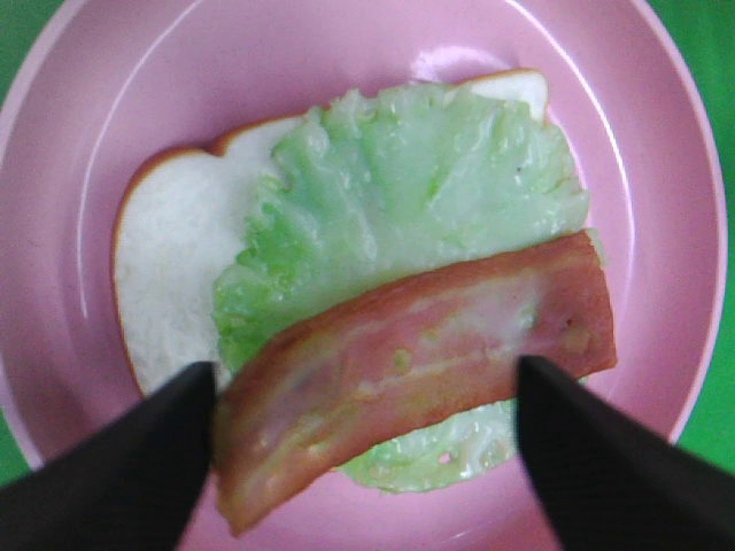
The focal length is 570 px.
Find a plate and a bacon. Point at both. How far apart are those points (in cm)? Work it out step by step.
Plate: pixel (123, 80), depth ≈ 15.0 cm
Bacon: pixel (425, 349), depth ≈ 14.7 cm
Difference across the image ≈ 10.6 cm
Depth difference = 15.0 - 14.7 = 0.3 cm
Straight-line distance = √(difference across the image² + depth difference²) = √(10.6² + 0.3²) = 10.6 cm
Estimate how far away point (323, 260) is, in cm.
15.3
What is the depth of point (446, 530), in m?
0.181
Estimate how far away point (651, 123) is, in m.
0.183
